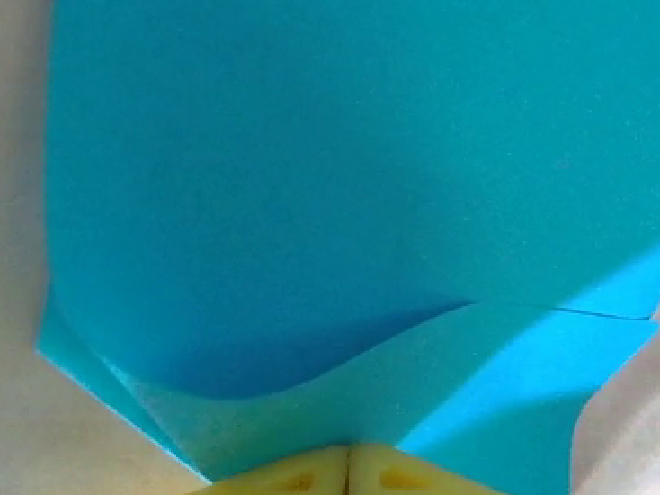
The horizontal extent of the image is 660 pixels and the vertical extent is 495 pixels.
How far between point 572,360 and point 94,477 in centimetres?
7.9

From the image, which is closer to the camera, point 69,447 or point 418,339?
point 69,447

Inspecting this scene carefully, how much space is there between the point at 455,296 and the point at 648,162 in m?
0.037

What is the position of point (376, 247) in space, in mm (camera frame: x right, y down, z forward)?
(5, 0, 79)

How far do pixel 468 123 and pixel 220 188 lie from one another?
30 millimetres

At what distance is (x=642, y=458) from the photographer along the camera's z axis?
168 mm

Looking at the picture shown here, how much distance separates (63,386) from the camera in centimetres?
6.3

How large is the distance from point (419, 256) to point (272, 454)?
0.030 meters

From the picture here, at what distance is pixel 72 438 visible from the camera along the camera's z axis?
0.219ft

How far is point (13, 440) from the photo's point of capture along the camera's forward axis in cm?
6.3

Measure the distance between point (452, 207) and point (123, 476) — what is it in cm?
4.6

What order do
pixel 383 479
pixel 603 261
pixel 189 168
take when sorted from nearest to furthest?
pixel 189 168, pixel 383 479, pixel 603 261

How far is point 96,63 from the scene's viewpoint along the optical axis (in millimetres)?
50

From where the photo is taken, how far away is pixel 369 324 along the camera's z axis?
0.276 ft

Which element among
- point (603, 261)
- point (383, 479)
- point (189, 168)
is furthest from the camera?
point (603, 261)

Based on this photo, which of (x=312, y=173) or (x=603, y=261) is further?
(x=603, y=261)

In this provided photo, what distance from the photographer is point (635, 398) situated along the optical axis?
145 mm

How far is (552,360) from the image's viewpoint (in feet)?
0.375

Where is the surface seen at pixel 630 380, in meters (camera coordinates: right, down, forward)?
(0.058, 0.026, 0.138)

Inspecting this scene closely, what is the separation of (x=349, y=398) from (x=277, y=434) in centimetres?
1.0

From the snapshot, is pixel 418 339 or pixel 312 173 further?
pixel 418 339

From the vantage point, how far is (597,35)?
8.2cm

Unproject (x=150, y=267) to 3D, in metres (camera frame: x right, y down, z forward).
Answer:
(-0.016, 0.002, 0.062)
